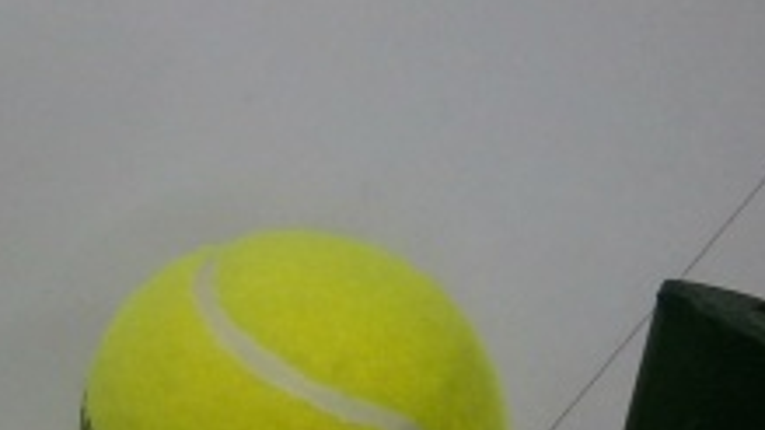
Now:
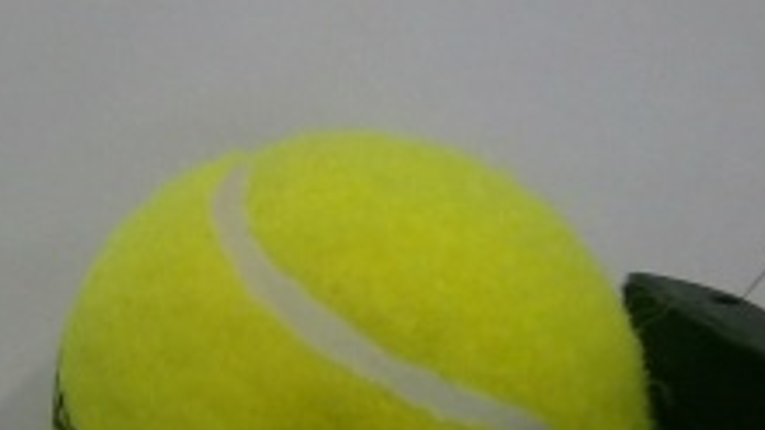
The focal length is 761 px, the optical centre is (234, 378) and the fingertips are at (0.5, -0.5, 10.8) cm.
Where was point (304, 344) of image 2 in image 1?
[253, 375]
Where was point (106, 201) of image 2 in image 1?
[110, 279]
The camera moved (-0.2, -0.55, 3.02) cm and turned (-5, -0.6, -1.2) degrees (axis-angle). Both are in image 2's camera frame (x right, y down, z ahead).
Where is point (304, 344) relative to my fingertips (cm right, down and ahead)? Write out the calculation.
Same point in image 1: (253, 375)
Lens distortion: small
Corrected for the turn = (253, 375) rotated by (5, 0.6, 1.2) degrees = (262, 309)
Parallax in x = 262 - 304 = -42 px
Pixels from centre = 262 - 234 = 28 px
Depth = (focal length × move right - pixels from centre × move ahead) / parallax = (761 × (-0.2) - 28 × 3.02) / (-42) = (-152.2 - 84.56) / (-42) = -236.76 / (-42) = 5.6 cm
Right of the camera = (x - centre x) × depth / focal length = (304 - 234) × 5.6 / 761 = 0.5 cm
Down from the camera = (y - centre y) × depth / focal length = (344 - 378) × 5.6 / 761 = -0.3 cm
From the fingertips = (right, down, depth) - fingertips = (0.5, -0.3, 5.6) - (0.5, -0.5, 10.8) = (0.0, 0.2, -5.2) cm
Is that point where the fingertips would close? maybe
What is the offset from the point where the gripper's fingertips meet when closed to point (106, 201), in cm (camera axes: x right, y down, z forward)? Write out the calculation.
Same point in image 1: (110, 279)
Lens distortion: small, but the parallax is too slight for a reliable depth
Depth ≈ 12.5 cm
Right of the camera = (x - centre x) × depth / focal length = (106 - 234) × 12.5 / 761 = -2.1 cm
Down from the camera = (y - centre y) × depth / focal length = (201 - 378) × 12.5 / 761 = -2.9 cm
From the fingertips = (right, down, depth) - fingertips = (-2.1, -2.9, 12.5) - (0.5, -0.5, 10.8) = (-2.6, -2.4, 1.7) cm
Is that point where the fingertips would close? no
